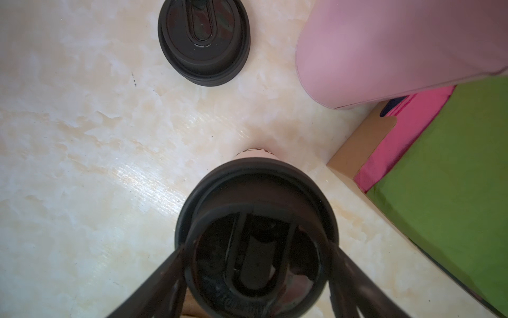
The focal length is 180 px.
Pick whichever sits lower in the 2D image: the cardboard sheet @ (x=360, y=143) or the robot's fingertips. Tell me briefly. In the 2D image, the robot's fingertips appear lower than the cardboard sheet @ (x=360, y=143).
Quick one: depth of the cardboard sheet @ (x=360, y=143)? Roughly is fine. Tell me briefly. 7 inches, roughly.
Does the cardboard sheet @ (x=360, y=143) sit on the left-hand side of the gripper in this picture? no
